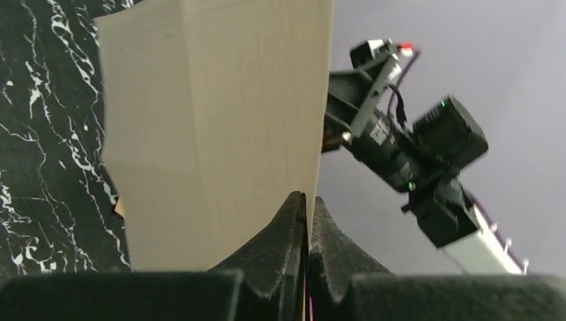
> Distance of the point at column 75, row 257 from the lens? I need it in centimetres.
43.5 cm
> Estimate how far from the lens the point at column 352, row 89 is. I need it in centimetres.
38.2 cm
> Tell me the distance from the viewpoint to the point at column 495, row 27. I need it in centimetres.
68.1 cm
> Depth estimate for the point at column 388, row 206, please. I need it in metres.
0.862 m
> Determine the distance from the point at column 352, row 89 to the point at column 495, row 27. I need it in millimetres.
466 mm
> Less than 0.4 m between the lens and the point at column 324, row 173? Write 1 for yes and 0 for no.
0
